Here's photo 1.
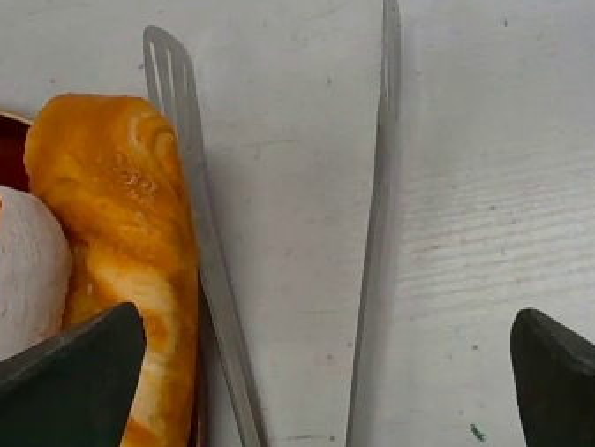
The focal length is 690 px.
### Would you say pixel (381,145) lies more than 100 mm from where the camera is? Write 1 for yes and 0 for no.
1

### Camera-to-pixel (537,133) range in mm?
284 mm

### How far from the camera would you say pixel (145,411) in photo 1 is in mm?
251 mm

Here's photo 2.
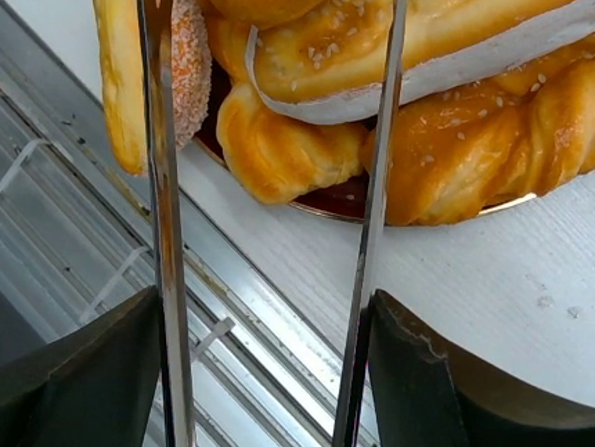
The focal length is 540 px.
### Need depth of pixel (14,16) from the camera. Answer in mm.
347 mm

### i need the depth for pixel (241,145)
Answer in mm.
270 mm

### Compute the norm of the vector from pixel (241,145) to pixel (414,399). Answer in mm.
196 mm

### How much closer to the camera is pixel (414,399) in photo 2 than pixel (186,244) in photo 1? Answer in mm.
178 mm

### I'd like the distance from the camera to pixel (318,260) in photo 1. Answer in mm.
308 mm

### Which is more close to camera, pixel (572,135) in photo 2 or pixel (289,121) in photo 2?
Pixel (572,135) in photo 2

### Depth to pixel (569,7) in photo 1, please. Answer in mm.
287 mm

